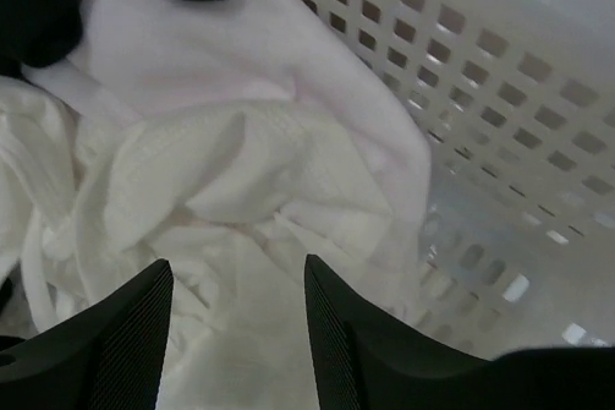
Question: Does the basket at pixel [494, 67] lie on the left-hand or right-hand side of the gripper?
1. left
2. right
Answer: 2. right

Question: How far forward, along the gripper's axis, is the basket at pixel [494, 67] from the tips of the jaws?
1. 2.5 centimetres
2. 5.1 centimetres
3. 3.6 centimetres
Answer: 3. 3.6 centimetres

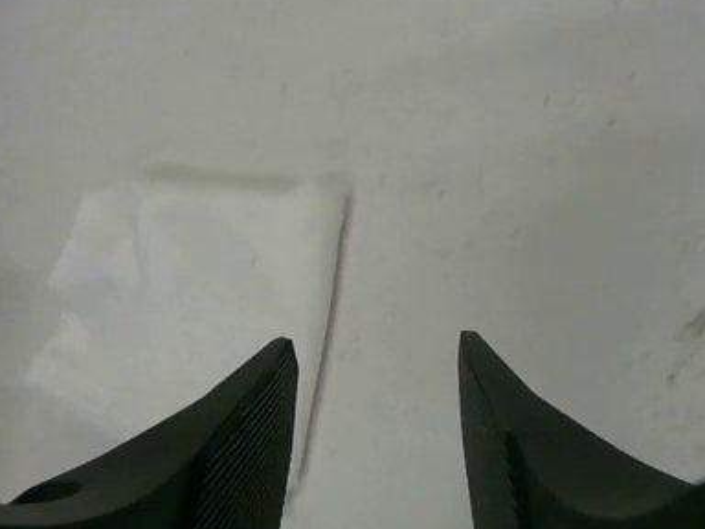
Question: Does the clothes at pixel [197, 272] lie on the left-hand or right-hand side of the gripper?
1. left
2. right
Answer: 1. left

Question: How far forward, along the gripper's axis, is the clothes at pixel [197, 272] from the tips of the jaws?
1. 28.8 centimetres
2. 14.0 centimetres
Answer: 2. 14.0 centimetres

